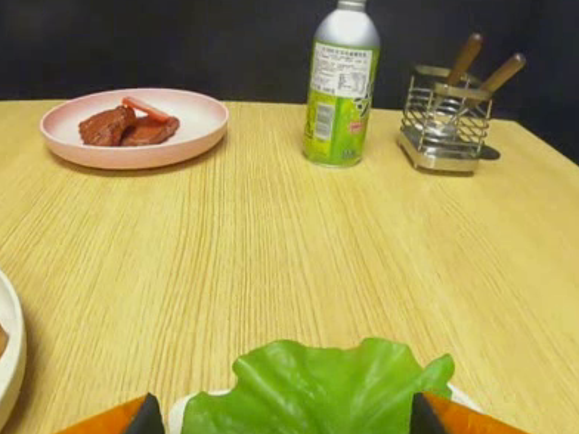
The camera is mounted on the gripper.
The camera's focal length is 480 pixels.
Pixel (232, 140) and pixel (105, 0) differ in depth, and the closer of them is pixel (232, 140).
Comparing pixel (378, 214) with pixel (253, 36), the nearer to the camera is pixel (378, 214).
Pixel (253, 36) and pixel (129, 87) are 230 millimeters apart.
